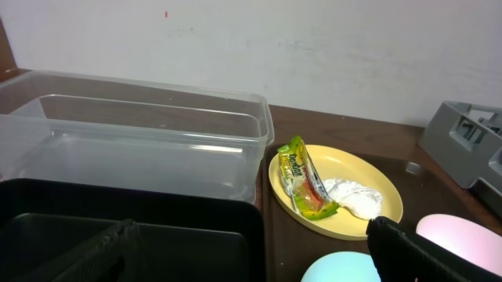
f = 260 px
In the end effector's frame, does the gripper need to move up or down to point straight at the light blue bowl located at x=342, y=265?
Move the gripper down.

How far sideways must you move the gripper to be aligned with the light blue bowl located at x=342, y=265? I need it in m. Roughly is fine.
Around 0.08 m right.

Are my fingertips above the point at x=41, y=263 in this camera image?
Yes.

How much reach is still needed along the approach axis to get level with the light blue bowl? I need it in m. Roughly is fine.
0.09 m forward.

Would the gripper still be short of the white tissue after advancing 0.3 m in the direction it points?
no

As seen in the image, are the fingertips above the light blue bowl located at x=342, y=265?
Yes.

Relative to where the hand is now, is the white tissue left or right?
Right for the white tissue.

